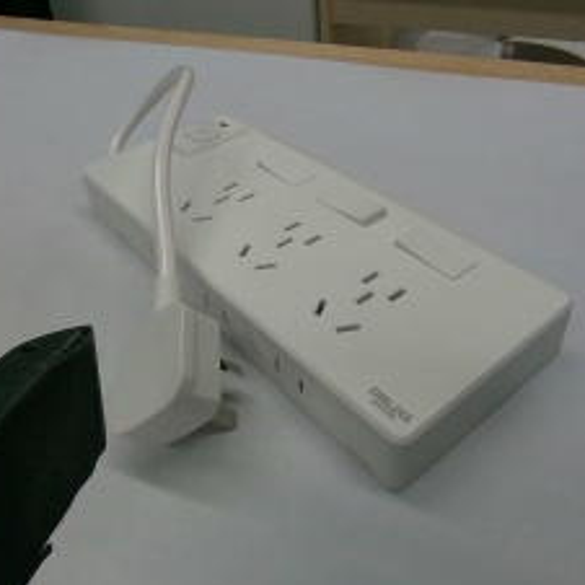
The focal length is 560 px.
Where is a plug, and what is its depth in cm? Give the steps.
Pixel: (169, 381)
Endpoints: (172, 304), (172, 441)
Size in pixels = 441 - 304 = 137 px
Actual size ≈ 4.1 cm
Depth = focal length · actual size / size in pixels = 560 · 4.1 / 137 = 16.8 cm
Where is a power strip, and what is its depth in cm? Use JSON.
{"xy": [392, 324], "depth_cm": 18.3}
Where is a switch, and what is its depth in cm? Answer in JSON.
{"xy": [418, 242], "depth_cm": 21.2}
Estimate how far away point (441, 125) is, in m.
0.337
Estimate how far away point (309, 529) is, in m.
0.159
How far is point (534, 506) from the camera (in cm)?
16.0
